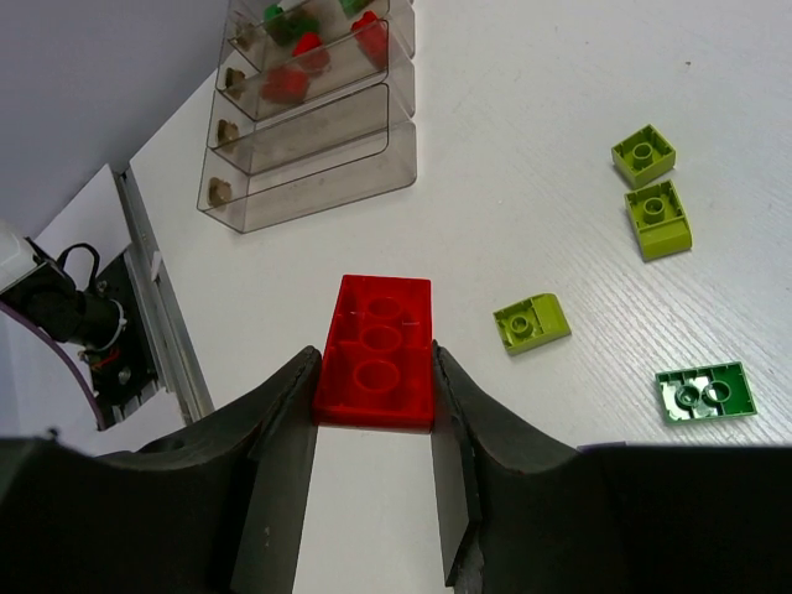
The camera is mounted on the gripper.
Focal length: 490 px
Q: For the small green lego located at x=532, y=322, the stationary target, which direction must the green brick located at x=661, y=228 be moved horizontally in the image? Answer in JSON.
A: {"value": "left"}
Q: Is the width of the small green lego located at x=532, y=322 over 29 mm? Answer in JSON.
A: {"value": true}
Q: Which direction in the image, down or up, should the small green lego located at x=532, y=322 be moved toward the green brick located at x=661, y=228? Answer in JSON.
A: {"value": "up"}
